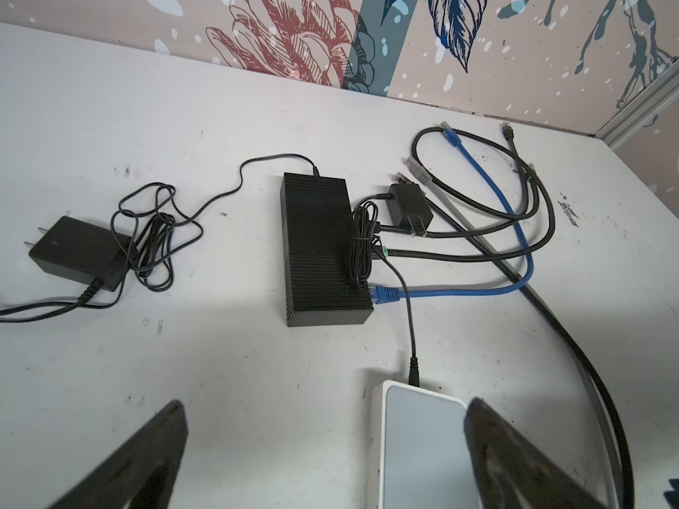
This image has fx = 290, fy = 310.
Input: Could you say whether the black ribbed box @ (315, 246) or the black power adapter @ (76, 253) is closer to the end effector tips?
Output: the black ribbed box
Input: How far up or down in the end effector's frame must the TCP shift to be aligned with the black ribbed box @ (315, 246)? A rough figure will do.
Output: down: 2 cm
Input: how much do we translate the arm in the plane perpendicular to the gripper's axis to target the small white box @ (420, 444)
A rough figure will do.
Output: right: 7 cm; down: 11 cm
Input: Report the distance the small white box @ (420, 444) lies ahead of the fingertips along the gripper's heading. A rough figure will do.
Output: 5 cm
